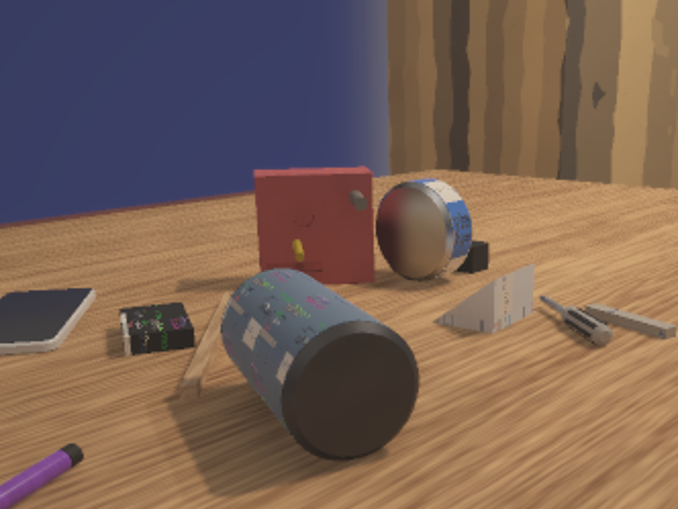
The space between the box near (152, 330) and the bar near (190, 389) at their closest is 0.006m.
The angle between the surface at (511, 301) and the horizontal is 90 deg.
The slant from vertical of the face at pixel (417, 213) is 0 deg.
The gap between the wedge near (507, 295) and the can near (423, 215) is 0.055m.
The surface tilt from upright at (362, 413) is 0 deg.
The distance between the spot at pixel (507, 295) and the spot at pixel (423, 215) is 0.138m.
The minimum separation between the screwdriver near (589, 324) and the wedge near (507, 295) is 0.009m.
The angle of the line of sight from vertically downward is 78 deg.
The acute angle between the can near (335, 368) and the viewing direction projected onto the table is 21 deg.
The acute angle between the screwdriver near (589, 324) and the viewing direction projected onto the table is 9 deg.
